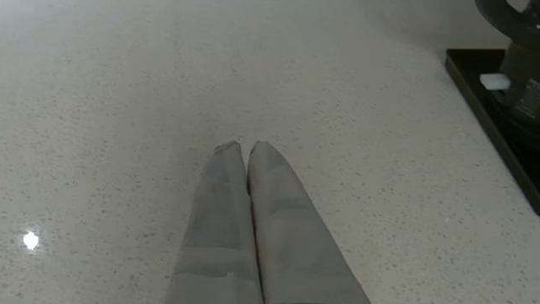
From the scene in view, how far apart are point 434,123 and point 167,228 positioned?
285 mm

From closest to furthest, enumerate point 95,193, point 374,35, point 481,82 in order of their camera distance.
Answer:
point 95,193, point 481,82, point 374,35

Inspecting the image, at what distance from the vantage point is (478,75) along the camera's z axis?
1.955 ft

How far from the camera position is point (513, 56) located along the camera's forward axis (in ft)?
1.683

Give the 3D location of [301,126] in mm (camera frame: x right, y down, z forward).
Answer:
(27, -23, 532)

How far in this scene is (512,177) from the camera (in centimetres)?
49.3

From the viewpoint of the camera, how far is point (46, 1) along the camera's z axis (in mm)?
722

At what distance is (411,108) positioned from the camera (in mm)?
568

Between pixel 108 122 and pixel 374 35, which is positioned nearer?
pixel 108 122

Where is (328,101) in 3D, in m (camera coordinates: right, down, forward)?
(0.056, -0.049, 0.567)

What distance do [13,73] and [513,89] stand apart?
49.3cm

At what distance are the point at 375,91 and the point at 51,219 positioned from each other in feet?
1.153

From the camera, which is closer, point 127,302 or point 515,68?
point 127,302

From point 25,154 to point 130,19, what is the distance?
289 mm

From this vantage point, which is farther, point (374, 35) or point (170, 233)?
point (374, 35)

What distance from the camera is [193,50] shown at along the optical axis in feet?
2.085

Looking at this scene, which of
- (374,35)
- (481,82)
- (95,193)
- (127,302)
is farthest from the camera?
(374,35)

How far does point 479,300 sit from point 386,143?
176 millimetres

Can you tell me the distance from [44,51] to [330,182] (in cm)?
36.7

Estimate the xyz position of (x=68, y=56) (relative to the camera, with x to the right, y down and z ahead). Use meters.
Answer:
(-0.231, -0.110, 0.605)

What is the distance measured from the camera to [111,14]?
70.0 centimetres

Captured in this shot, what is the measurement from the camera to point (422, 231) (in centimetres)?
43.3

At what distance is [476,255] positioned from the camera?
419 mm
